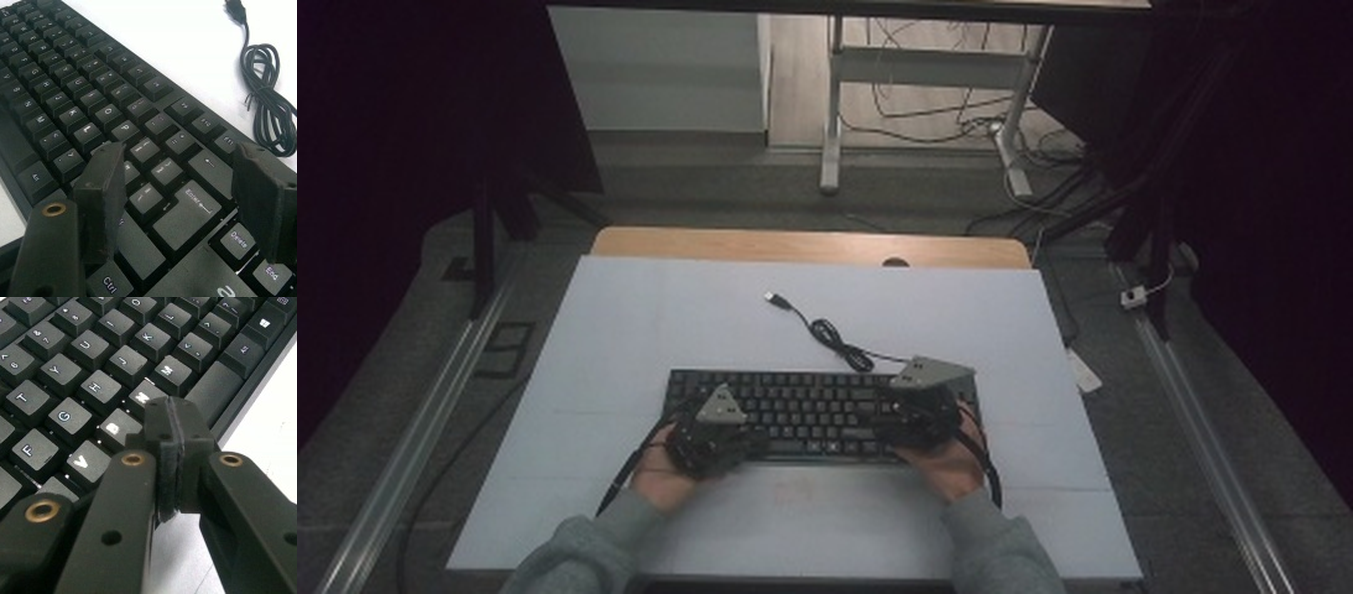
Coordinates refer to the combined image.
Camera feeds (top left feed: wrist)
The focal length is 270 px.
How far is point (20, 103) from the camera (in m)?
0.184
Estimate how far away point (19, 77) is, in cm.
20.5
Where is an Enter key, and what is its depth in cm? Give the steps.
Pixel: (188, 207)
Edge pixels: (162, 237), (205, 193)
Apparent span = √((205 - 162)² + (237 - 193)²) = 62 px
Real span ≈ 3.2 cm
Depth = focal length · real span / apparent span = 270 · 3.2 / 62 = 13.9 cm
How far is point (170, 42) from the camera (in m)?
0.257
